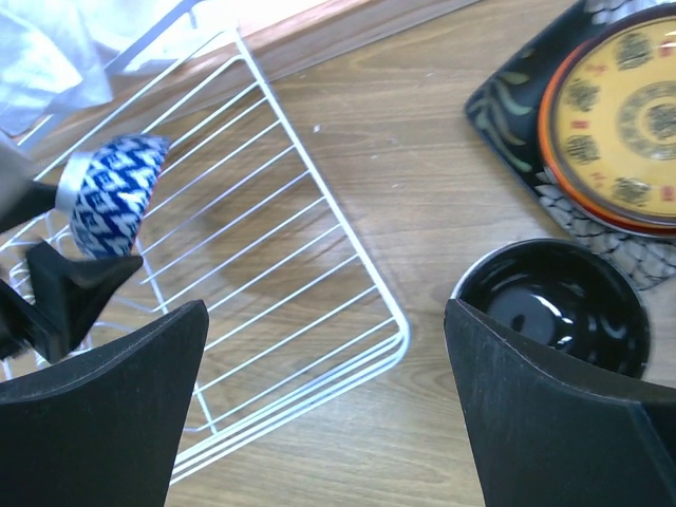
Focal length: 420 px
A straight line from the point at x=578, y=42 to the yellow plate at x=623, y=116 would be 7 centimeters long.
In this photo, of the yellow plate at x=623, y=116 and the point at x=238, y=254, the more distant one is the point at x=238, y=254.
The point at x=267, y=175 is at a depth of 40 centimeters.
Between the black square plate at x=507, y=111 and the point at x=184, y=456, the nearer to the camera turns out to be the black square plate at x=507, y=111.
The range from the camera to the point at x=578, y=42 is 30 centimeters.
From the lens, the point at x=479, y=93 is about 32 centimeters away.
